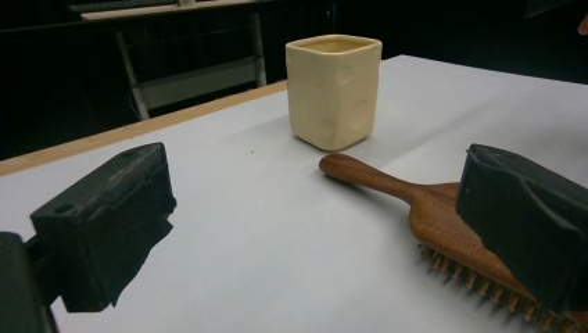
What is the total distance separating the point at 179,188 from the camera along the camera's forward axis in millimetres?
300

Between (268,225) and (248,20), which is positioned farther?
(248,20)

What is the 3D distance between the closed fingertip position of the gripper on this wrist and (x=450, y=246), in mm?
122

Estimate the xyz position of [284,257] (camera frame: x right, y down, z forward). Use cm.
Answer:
(-0.7, 6.7, 22.2)

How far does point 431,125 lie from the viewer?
1.283ft

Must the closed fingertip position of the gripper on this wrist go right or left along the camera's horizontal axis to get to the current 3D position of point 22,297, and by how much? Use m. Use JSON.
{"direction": "left", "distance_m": 0.051}

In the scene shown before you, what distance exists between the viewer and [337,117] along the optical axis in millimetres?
312

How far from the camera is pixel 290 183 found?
297mm

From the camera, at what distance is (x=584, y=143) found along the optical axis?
0.337 m

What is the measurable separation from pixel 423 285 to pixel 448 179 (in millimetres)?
132

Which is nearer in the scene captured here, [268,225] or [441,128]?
[268,225]

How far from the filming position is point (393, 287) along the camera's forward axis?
0.645 feet

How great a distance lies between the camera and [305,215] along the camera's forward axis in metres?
0.258

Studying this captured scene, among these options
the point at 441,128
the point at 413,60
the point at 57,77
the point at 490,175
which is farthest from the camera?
the point at 57,77

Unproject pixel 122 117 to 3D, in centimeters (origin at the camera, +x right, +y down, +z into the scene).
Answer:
(-87.7, -25.4, 153.2)

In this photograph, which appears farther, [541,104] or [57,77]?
[57,77]

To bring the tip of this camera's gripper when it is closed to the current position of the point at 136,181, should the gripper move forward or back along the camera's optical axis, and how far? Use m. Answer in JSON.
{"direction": "back", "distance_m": 0.038}

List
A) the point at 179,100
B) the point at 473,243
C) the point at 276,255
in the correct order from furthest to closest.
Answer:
the point at 179,100
the point at 276,255
the point at 473,243

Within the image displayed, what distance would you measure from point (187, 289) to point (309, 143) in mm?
216

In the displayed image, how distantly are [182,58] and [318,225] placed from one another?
166.7 centimetres

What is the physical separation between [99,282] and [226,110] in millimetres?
429

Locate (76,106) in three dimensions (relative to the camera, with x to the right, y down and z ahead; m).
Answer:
(-0.987, -0.276, 1.357)

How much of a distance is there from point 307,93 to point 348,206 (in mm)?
127

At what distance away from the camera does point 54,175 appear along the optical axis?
0.329m

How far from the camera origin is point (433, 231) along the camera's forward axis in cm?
19.3

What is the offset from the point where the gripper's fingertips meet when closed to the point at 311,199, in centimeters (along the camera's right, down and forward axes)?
(0.6, 2.8, 16.5)
